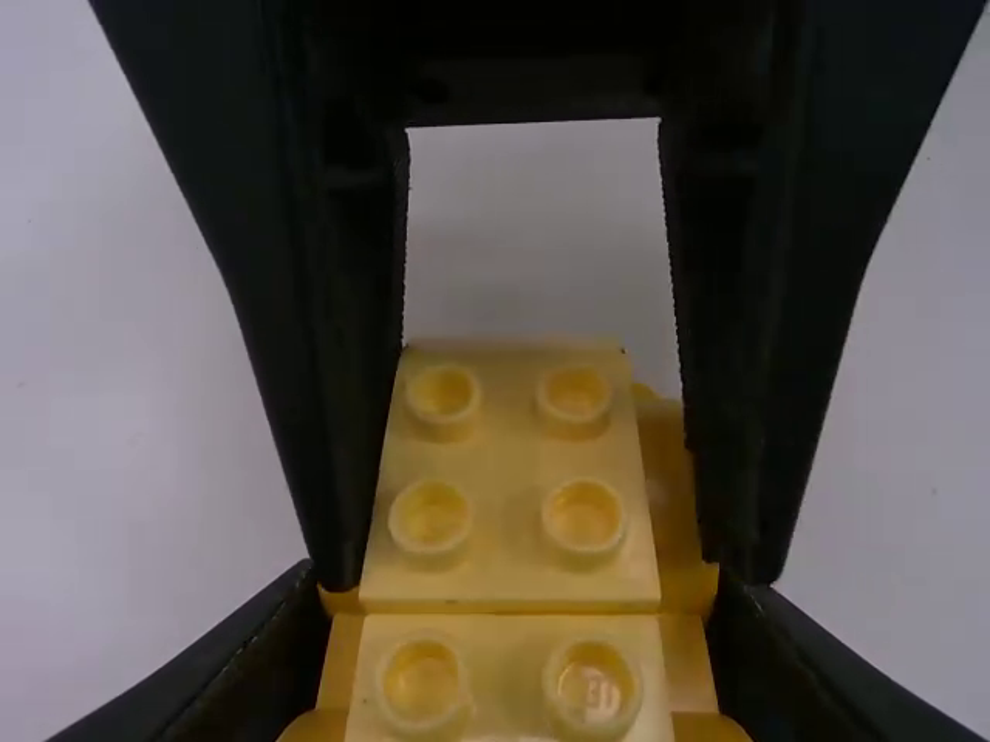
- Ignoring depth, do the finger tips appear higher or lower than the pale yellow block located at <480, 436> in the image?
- lower
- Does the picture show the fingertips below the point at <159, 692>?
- no
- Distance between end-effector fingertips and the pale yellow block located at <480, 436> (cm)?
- 3.5 centimetres
